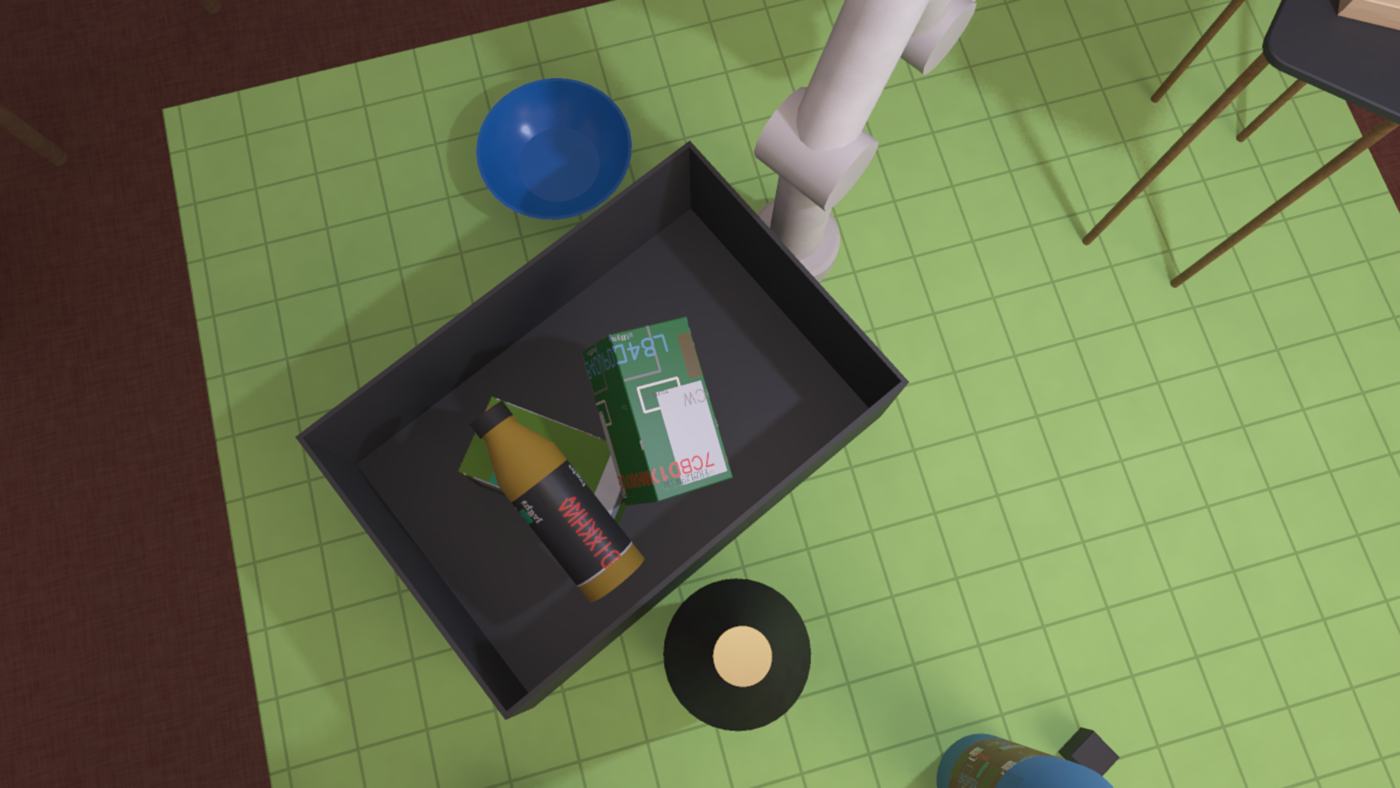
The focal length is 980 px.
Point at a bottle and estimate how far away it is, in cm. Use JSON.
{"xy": [737, 654], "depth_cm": 50.6}
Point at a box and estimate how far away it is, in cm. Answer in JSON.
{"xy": [656, 412], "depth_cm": 70.3}
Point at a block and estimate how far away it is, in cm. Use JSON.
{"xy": [1089, 751], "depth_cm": 76.2}
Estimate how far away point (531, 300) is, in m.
0.82
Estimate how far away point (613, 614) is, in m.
0.81
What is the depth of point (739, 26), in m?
0.95
